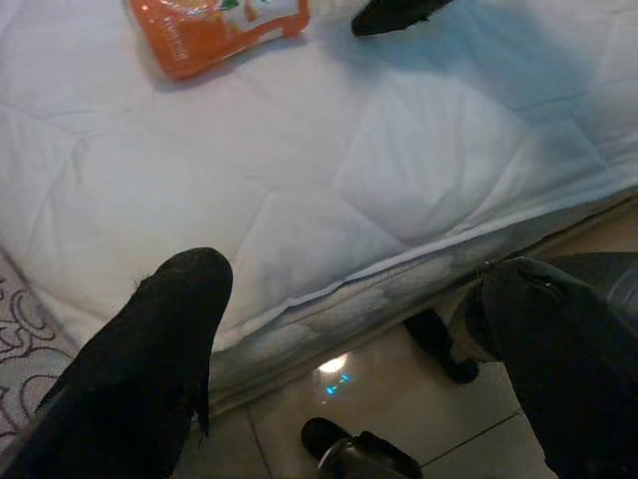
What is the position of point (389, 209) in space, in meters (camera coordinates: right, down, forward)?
(0.044, -0.020, 0.267)

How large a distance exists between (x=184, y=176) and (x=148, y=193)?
0.023 meters

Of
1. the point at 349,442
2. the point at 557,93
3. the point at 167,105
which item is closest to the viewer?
the point at 167,105

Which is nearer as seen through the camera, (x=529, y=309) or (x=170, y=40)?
(x=529, y=309)

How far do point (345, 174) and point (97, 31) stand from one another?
0.617 feet

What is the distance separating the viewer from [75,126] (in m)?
0.245

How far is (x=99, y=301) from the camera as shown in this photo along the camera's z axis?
0.225 m

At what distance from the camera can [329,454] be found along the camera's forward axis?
17.76 inches

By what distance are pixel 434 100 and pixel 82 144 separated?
22.3cm

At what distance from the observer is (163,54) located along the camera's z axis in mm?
222

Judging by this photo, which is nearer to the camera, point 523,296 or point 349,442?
point 523,296

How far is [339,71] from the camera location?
26.3cm

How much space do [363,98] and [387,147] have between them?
0.035m

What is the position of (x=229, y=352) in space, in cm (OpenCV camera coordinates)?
(-6.7, 8.3, 29.7)

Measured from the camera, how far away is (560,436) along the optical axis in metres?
0.070

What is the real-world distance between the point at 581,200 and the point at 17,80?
0.417 m

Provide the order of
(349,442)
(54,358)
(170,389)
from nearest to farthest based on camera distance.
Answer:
(170,389) → (54,358) → (349,442)

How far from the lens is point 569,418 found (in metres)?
0.068

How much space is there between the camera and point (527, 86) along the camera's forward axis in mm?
284

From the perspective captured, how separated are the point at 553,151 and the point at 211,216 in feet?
0.812

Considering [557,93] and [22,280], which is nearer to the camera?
[22,280]

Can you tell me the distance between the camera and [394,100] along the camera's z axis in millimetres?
265

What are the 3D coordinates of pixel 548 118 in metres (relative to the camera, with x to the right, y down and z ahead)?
(0.163, -0.087, 0.290)
